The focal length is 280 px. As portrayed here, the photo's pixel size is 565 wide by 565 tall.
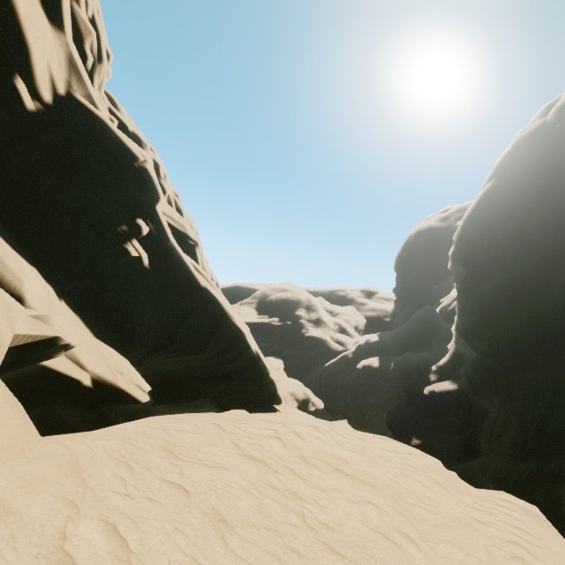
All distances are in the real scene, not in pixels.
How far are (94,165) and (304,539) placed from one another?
10.9 metres

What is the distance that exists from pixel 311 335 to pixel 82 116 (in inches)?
2367

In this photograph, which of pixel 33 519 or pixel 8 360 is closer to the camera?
pixel 33 519

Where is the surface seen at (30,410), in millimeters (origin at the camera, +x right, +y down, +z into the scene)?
(-6897, 3491, 7730)

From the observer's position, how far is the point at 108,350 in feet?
28.9

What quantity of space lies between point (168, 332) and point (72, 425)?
174 inches

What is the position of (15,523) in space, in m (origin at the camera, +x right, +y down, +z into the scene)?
(-2.08, 1.88, 2.20)

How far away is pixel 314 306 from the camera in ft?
240

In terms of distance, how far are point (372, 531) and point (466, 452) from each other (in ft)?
105

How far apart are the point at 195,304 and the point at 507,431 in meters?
24.2

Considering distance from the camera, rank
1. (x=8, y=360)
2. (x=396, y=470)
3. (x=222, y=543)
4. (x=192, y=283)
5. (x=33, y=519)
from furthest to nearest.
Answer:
(x=192, y=283) > (x=396, y=470) > (x=8, y=360) > (x=222, y=543) > (x=33, y=519)

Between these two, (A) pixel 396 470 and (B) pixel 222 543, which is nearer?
(B) pixel 222 543

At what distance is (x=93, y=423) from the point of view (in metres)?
9.22

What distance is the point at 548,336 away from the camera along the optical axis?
2000 cm

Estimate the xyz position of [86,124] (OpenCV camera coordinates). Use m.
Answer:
(-6.10, -4.94, 8.81)

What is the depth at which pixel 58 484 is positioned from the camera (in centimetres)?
267

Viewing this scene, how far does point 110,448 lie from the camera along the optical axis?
133 inches

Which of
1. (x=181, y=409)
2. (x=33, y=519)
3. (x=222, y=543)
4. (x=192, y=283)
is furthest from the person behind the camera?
(x=181, y=409)

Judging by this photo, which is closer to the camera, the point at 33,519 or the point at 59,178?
the point at 33,519

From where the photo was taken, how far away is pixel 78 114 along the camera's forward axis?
8.68 metres

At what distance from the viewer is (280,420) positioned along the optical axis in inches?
262

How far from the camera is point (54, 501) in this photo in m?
2.48

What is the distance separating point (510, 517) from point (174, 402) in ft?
49.4
